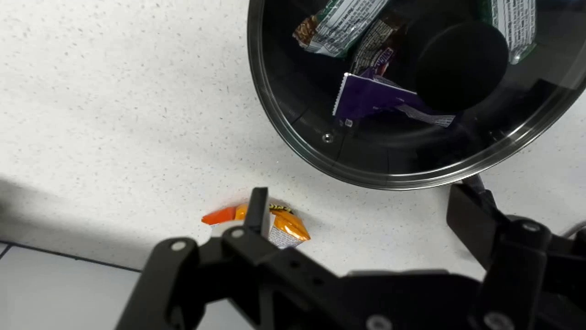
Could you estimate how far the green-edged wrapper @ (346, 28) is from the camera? The green-edged wrapper @ (346, 28) sits about 279 millimeters away.
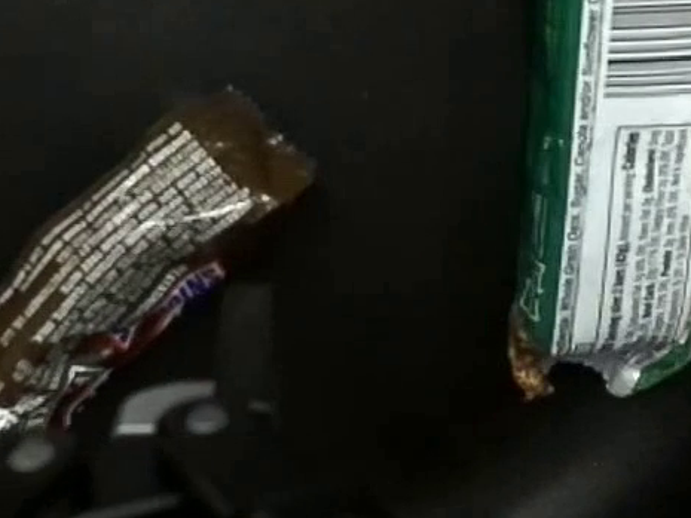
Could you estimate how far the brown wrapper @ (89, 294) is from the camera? The brown wrapper @ (89, 294) sits about 200 millimeters away.
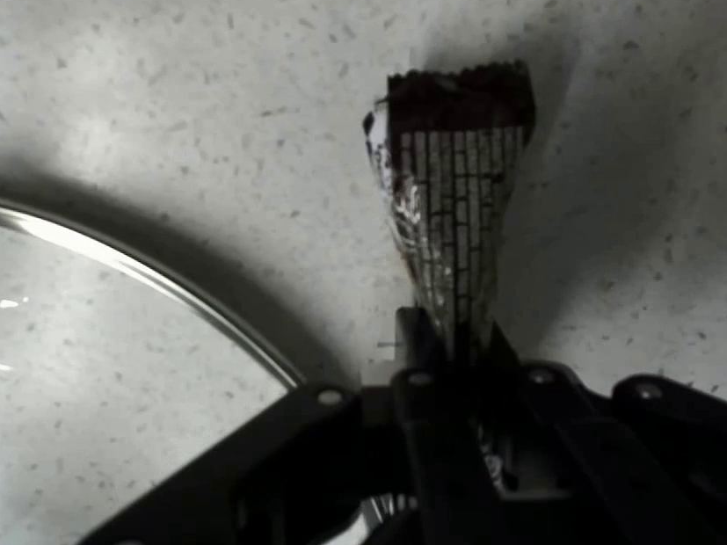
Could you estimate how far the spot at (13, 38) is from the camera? The spot at (13, 38) sits about 152 millimeters away.
